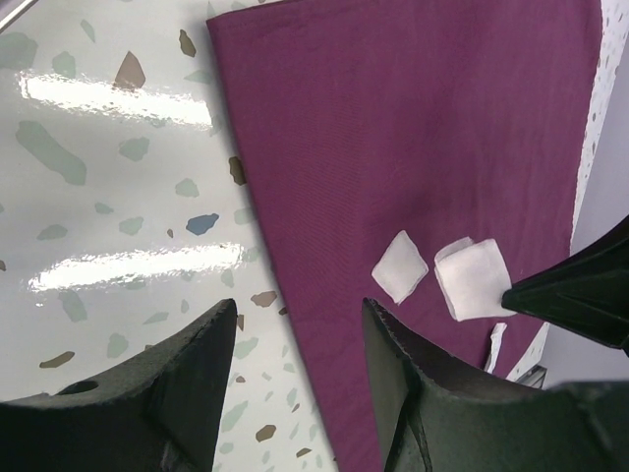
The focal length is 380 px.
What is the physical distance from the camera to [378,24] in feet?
0.856

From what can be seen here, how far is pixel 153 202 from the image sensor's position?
0.195 m

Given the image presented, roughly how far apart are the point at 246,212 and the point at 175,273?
0.178 ft

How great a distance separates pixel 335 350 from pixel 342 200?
0.127 metres

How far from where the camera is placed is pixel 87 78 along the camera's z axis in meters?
0.163

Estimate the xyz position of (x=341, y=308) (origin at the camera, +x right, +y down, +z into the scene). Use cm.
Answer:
(1.7, 5.6, 31.1)

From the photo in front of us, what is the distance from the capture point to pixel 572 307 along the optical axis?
27.1cm

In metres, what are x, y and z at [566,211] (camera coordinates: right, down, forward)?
(0.427, -0.047, 0.659)

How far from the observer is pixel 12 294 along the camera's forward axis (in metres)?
0.164

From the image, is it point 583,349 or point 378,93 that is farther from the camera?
point 583,349

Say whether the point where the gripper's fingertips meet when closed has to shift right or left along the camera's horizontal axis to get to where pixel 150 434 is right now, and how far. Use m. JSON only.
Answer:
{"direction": "left", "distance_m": 0.023}

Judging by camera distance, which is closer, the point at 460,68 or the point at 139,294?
the point at 139,294

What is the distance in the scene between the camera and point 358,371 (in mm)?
351

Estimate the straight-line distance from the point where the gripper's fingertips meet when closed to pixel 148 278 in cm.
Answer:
10.0

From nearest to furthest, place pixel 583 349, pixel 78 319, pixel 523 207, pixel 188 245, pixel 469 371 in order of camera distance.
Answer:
pixel 469 371 → pixel 78 319 → pixel 188 245 → pixel 523 207 → pixel 583 349

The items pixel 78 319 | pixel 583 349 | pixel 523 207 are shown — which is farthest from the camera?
pixel 583 349

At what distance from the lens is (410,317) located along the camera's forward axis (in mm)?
393

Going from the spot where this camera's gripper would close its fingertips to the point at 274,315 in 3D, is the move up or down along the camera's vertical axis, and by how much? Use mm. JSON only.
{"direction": "down", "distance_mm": 29}

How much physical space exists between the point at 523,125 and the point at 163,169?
17.05 inches

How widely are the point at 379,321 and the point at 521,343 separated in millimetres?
667

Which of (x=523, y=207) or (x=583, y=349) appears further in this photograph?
(x=583, y=349)

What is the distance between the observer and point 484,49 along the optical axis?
0.355 meters

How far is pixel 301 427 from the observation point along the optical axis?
32.2 cm

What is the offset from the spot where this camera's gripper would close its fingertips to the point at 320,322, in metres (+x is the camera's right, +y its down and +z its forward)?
(0.008, 0.040, 0.150)

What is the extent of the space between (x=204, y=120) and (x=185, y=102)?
13 millimetres

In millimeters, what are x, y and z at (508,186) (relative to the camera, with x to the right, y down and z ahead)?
(235, -66, 477)

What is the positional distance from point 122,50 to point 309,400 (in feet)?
0.910
